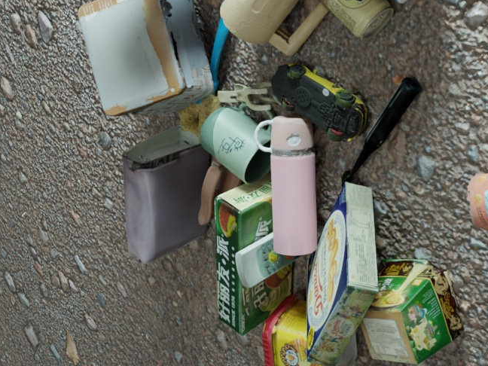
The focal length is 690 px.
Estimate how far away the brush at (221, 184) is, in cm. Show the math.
Opposite edges: (236, 176), (199, 224)
Actual size across the view: about 10.0 cm
Size in pixels = sqrt((236 - 199)^2 + (224 - 176)^2) = 61 px
Depth = focal length * actual size / size in pixels = 690 * 10.0 / 61 = 113.1 cm
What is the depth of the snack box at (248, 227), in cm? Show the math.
Opposite edges: (245, 183), (252, 329)
Actual size across the view: about 23.2 cm
Size in pixels = sqrt((252 - 245)^2 + (329 - 183)^2) = 146 px
Depth = focal length * actual size / size in pixels = 690 * 23.2 / 146 = 109.6 cm
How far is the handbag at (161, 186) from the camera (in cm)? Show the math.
Opposite edges: (164, 130), (170, 252)
Actual size across the view: about 20.9 cm
Size in pixels = sqrt((170 - 164)^2 + (252 - 130)^2) = 122 px
Depth = focal length * actual size / size in pixels = 690 * 20.9 / 122 = 118.2 cm
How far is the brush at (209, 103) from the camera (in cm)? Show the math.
Opposite edges: (228, 29), (183, 130)
Actual size across the view: about 17.3 cm
Size in pixels = sqrt((228 - 183)^2 + (130 - 29)^2) = 111 px
Depth = focal length * actual size / size in pixels = 690 * 17.3 / 111 = 107.5 cm
